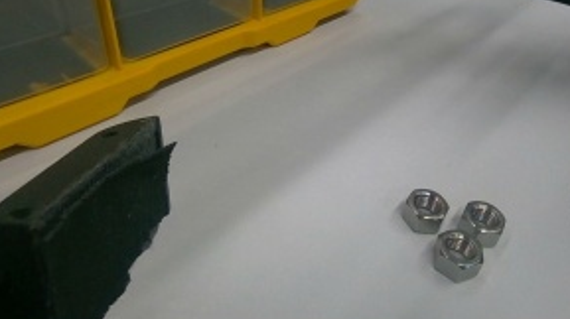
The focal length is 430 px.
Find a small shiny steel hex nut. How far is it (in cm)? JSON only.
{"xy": [482, 225], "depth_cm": 21.7}
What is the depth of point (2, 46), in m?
0.22
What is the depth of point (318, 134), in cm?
28.1
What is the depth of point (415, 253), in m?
0.21
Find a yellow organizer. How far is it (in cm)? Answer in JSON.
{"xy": [46, 44], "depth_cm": 23.5}
